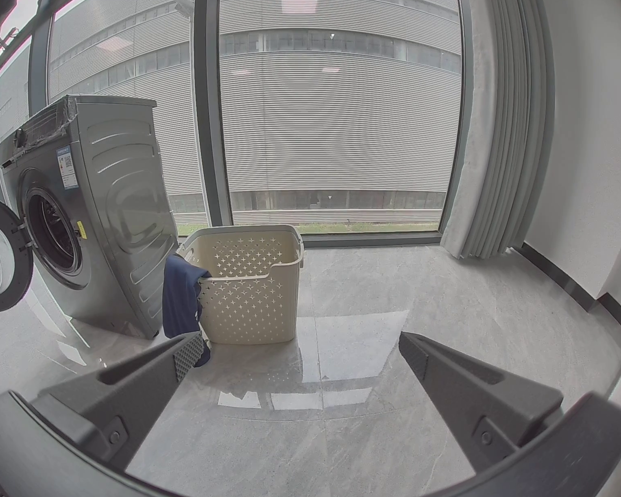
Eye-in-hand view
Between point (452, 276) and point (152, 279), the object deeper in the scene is point (452, 276).
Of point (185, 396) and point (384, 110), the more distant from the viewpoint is point (384, 110).
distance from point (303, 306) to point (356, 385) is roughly 38 cm
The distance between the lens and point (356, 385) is 58 cm.
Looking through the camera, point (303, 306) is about 87 cm away.
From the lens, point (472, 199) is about 96 cm away.
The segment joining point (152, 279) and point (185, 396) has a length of 42 cm.
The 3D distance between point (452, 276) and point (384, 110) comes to 98 cm.
